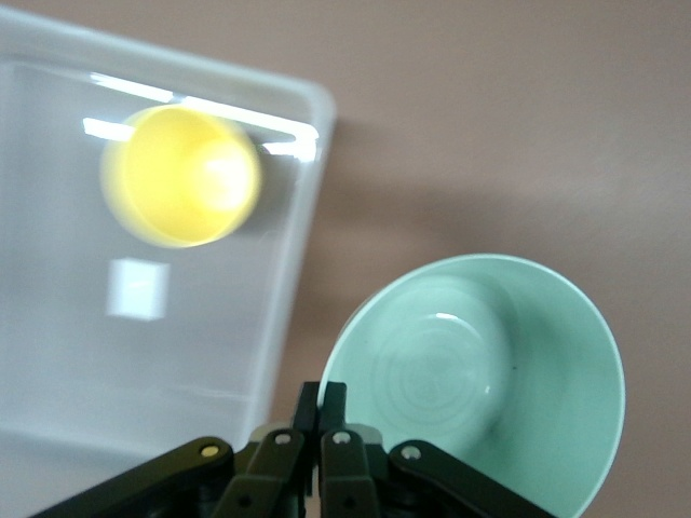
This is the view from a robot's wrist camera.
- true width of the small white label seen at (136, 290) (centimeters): 4.7
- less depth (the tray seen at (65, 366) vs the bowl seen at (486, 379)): bowl
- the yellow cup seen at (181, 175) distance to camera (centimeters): 30.0
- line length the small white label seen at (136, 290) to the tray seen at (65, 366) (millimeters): 90
